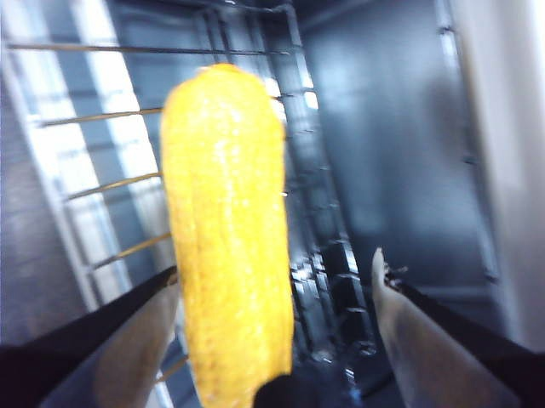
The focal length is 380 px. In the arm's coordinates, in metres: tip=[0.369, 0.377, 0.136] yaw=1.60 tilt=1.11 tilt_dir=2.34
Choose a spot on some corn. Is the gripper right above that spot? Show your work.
Corn: at (226, 213)
Going straight down, the gripper lands at: (276, 277)
Gap right in the image ≈ -0.021 m
Gap up in the image ≈ 0.019 m
Image right, in the arm's axes = (cos(yaw), sin(yaw)) = (cos(1.60), sin(1.60)) = (-0.029, 1.000)
Image up, in the arm's axes = (-sin(yaw), cos(yaw)) = (-1.000, -0.029)
Move = gap right × image right + gap up × image up = -0.021 × (-0.029, 1.000) + 0.019 × (-1.000, -0.029) = (-0.018, -0.022) m
New position = tip + move = (0.369, 0.377) + (-0.018, -0.022) = (0.351, 0.355) m
Distance to move = √((-0.018)² + (-0.022)²) = 0.028 m
Lined up (within 0.02 m)? 0.028 ≥ 0.02, so no
